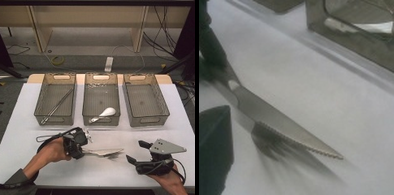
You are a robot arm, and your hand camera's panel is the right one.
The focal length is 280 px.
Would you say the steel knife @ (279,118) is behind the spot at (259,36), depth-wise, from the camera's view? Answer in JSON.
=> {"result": false}
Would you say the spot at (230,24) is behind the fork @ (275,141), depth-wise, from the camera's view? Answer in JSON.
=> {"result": true}
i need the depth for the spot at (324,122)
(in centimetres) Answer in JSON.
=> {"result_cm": 23.0}
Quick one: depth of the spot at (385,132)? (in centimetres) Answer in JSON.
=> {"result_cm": 21.9}
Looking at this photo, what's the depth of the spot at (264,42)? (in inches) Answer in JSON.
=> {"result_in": 12.6}
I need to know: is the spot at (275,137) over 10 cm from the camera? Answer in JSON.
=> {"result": true}
